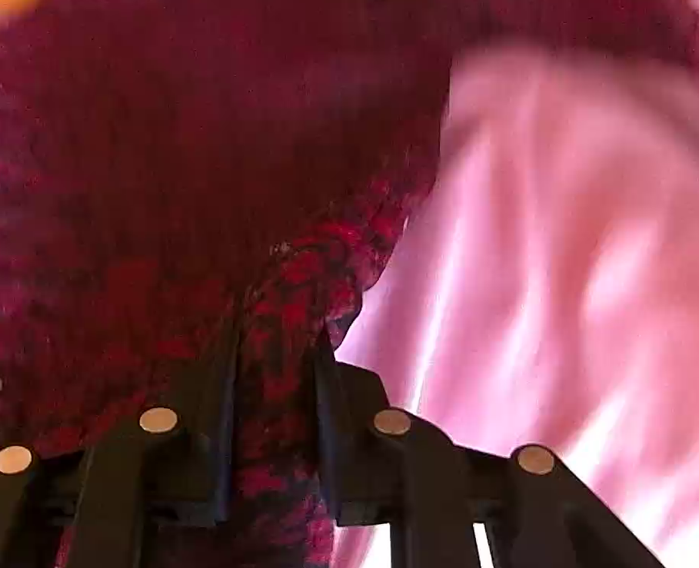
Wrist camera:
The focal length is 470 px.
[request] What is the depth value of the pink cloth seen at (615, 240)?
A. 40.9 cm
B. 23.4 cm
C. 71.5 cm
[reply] B
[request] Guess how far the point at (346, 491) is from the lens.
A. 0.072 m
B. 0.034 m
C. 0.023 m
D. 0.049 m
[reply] A
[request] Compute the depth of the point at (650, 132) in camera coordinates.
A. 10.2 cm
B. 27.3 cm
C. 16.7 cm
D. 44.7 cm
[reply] B
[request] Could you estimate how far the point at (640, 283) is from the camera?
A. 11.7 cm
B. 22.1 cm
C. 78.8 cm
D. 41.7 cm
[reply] B
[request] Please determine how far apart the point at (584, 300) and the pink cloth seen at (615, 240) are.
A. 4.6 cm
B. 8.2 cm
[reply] A
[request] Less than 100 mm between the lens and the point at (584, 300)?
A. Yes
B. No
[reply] B
